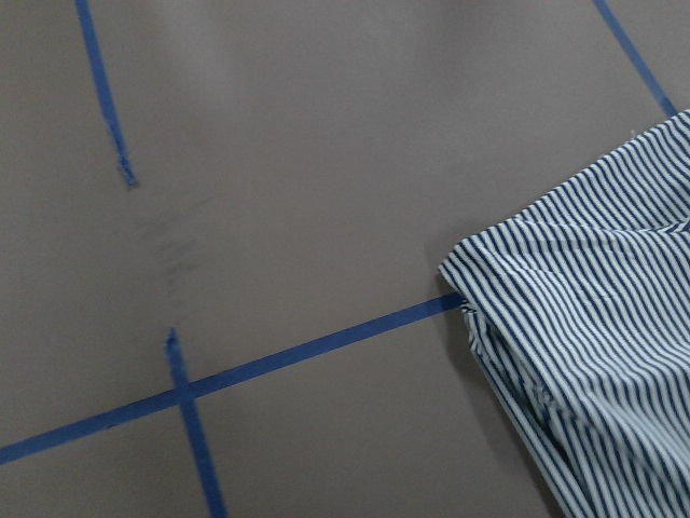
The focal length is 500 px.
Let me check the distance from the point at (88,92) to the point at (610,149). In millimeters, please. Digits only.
404
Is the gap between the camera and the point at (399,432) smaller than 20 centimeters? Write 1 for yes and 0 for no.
0
